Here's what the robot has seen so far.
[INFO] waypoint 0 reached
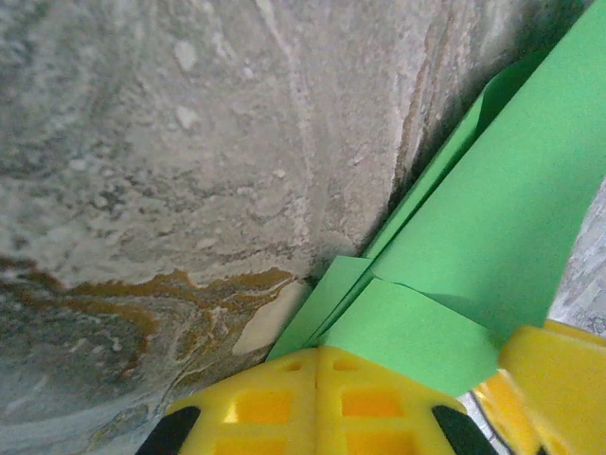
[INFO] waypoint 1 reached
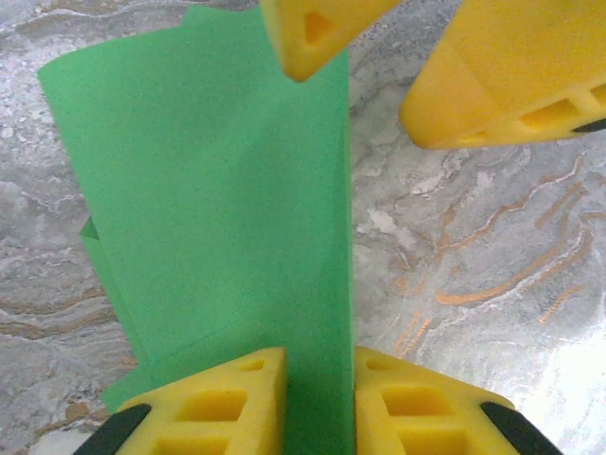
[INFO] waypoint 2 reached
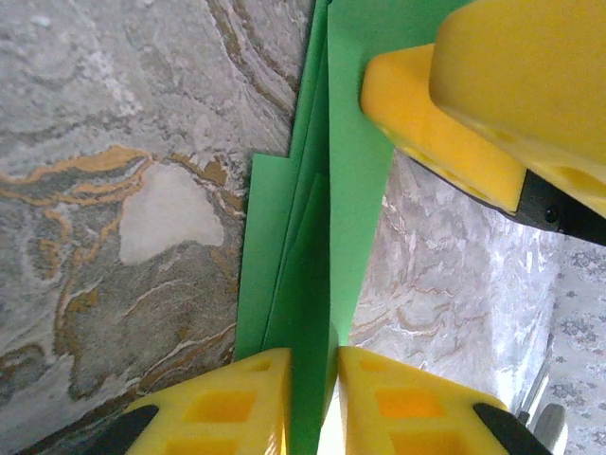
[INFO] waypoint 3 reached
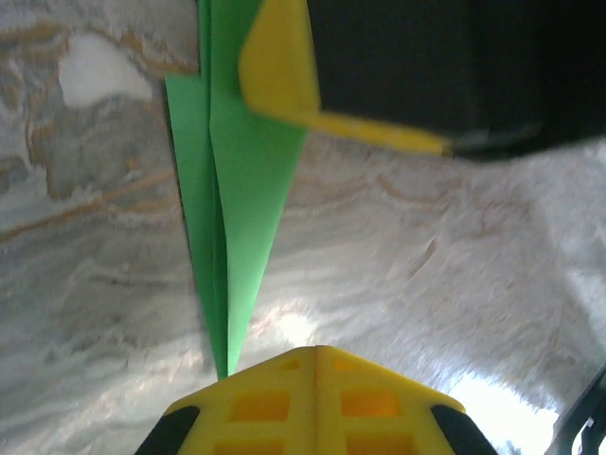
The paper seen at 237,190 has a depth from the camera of twelve centimetres.
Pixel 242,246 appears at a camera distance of twelve centimetres.
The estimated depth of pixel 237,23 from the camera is twelve centimetres.
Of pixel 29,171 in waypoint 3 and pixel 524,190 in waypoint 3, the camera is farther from pixel 524,190 in waypoint 3.
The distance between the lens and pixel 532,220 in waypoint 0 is eleven centimetres.
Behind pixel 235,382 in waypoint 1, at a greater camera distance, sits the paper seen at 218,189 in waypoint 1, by four centimetres.
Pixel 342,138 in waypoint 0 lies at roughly six centimetres from the camera.
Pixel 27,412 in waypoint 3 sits nine centimetres from the camera.
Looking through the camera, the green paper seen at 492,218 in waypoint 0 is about ten centimetres away.
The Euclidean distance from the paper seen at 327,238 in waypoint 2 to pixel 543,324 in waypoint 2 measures fifty-one centimetres.
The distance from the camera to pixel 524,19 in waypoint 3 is seven centimetres.
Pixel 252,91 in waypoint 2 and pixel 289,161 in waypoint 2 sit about two centimetres from each other.
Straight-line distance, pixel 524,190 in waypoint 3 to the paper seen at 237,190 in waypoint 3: twenty centimetres.
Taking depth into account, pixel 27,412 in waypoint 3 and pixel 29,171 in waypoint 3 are six centimetres apart.
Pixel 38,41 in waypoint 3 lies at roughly nine centimetres from the camera.
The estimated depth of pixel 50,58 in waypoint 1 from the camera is thirteen centimetres.
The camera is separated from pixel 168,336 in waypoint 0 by six centimetres.
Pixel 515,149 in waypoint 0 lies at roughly nine centimetres from the camera.
